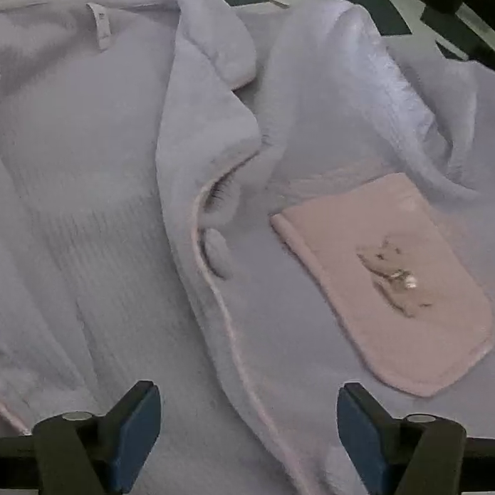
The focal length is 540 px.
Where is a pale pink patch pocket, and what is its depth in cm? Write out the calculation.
Position in the image: (414, 312)
Opposite edges: (337, 195), (460, 377)
Size in the image = √((460 − 337)² + (377 − 195)²) = 220 px
Physical size ≈ 11.0 cm
Depth = focal length × physical size ÷ size in the image = 540 × 11.0 ÷ 220 = 27.0 cm
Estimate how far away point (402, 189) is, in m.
0.291
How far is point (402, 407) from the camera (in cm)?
23.0
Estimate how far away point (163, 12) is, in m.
0.302
